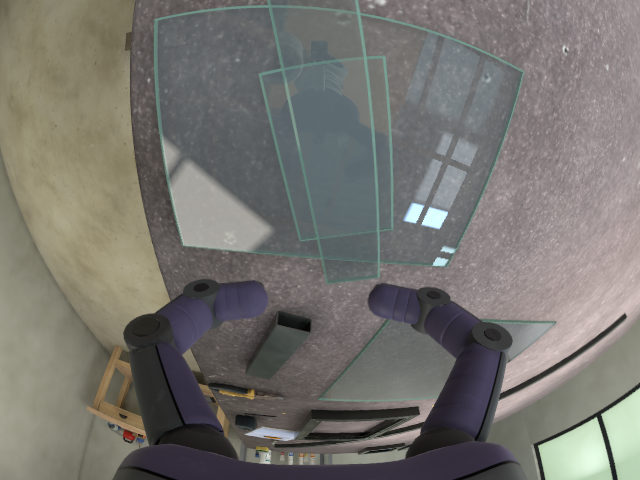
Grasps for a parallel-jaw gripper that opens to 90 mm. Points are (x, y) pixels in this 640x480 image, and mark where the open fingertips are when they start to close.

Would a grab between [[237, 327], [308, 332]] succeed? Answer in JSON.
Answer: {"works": false, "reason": "off_balance"}

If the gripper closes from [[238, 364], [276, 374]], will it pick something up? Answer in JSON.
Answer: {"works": false, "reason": "off_balance"}

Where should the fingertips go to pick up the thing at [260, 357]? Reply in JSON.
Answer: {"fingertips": [[240, 346], [303, 351]]}

